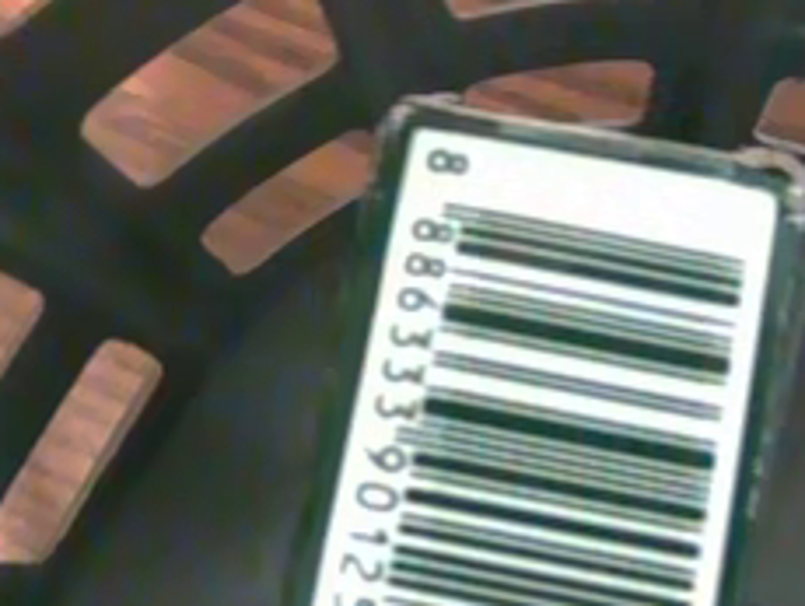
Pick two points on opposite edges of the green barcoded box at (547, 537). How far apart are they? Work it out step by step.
Real size ≈ 2.2 cm
Opposite edges: (316, 497), (743, 572)
Size in the image = √((743 - 316)² + (572 - 497)²) = 434 px
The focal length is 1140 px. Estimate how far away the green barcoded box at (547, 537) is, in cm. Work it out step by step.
Distance from the camera = focal length × real size / size in the image = 1140 × 2.2 / 434 = 5.8 cm
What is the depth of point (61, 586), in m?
0.103
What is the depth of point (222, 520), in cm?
11.0
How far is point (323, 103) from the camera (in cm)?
9.0
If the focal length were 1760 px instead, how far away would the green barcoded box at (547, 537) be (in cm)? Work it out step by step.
Distance from the camera = focal length × real size / size in the image = 1760 × 2.2 / 434 = 8.9 cm
